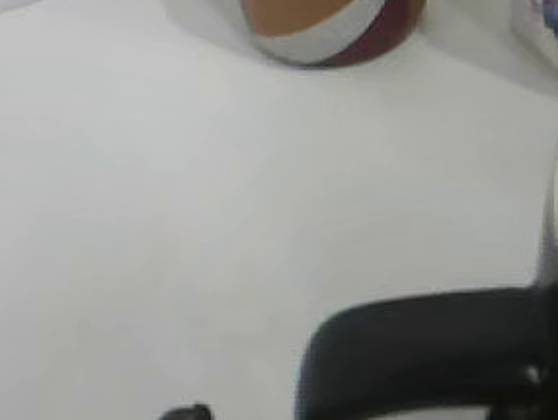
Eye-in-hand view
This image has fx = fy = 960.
Comparing how far the spot at pixel column 328, row 399 and the spot at pixel column 239, row 210 are from the camera, the farther is the spot at pixel column 239, row 210.
Taking depth into account, the spot at pixel column 239, row 210 and the spot at pixel column 149, row 51 are 8.5cm apart.
Of the spot at pixel column 149, row 51 and the spot at pixel column 157, row 272, the one nearer the lens is the spot at pixel column 157, row 272.
The estimated depth of the spot at pixel column 256, row 79 from the camera is 28.1cm.
The spot at pixel column 231, row 202 is at a depth of 24.2cm.
Relative to the camera, the spot at pixel column 525, row 176 sits at a depth of 22.9cm.
